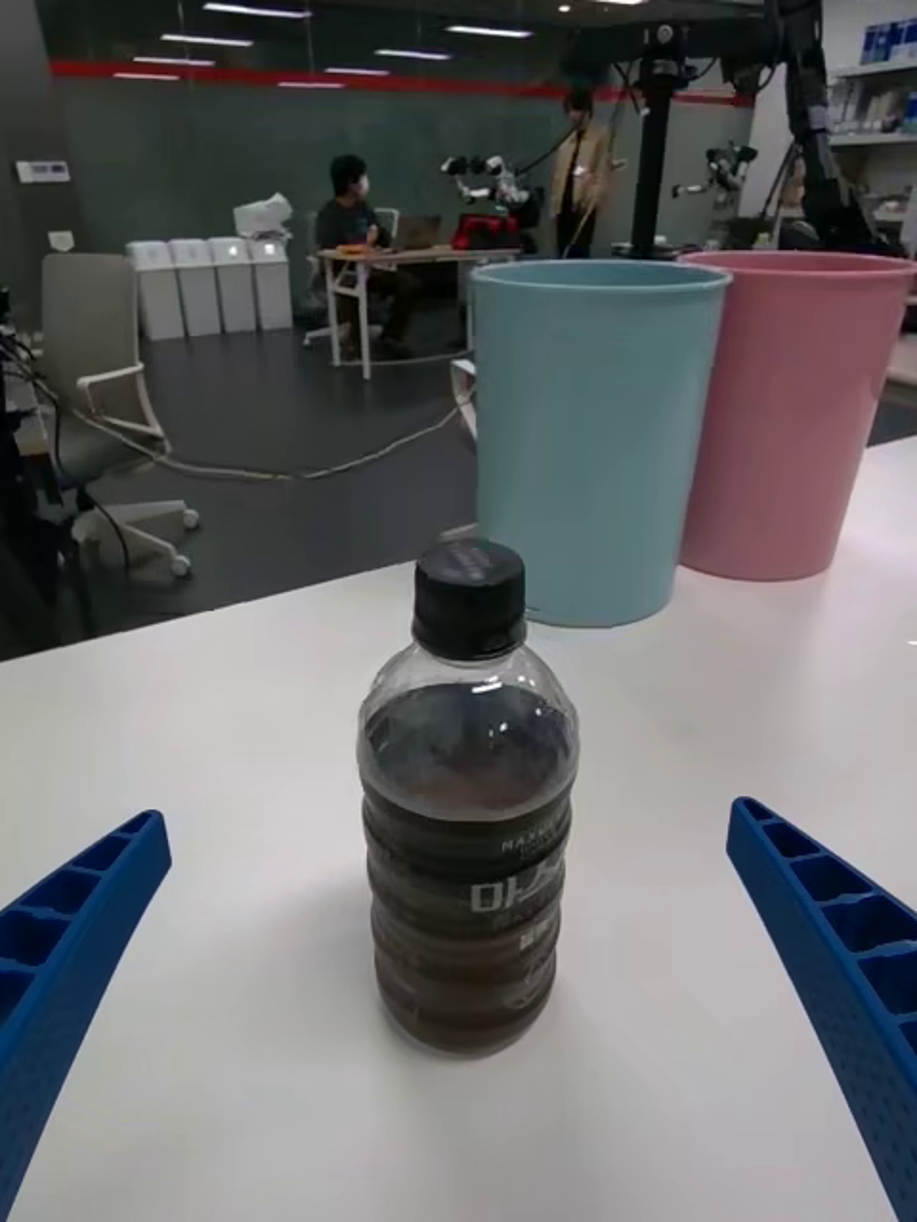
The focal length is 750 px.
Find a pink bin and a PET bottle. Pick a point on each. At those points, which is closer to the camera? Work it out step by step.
Pink bin: at (799, 413), depth ≈ 51.2 cm
PET bottle: at (469, 802), depth ≈ 20.5 cm
Compare the depths: 20.5 < 51.2
Answer: PET bottle
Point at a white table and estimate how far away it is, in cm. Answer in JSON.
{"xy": [232, 726], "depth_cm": 43.1}
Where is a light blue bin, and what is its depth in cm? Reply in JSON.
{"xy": [589, 430], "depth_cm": 44.9}
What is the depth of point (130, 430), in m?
2.27
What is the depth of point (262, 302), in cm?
600.1
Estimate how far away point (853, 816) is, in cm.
35.5
